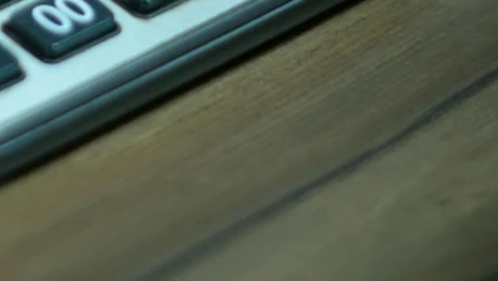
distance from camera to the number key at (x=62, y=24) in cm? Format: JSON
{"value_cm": 39}
